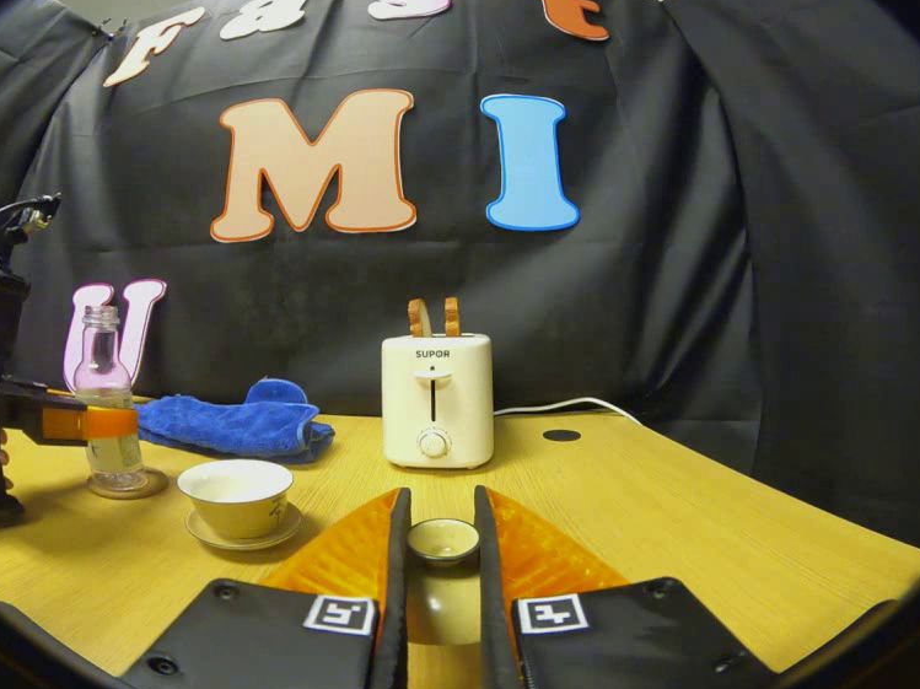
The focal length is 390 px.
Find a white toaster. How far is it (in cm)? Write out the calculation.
Pixel: (437, 396)
Edge pixels: (382, 402), (491, 400)
Size in the image = √((491 − 382)² + (402 − 400)²) = 109 px
True size ≈ 12.8 cm
Distance from the camera = focal length × true size / size in the image = 390 × 12.8 / 109 = 45.8 cm
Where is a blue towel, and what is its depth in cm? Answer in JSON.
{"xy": [263, 430], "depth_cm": 44.6}
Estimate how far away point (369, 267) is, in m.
0.69
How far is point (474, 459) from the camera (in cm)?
43.1
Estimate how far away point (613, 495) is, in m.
0.33
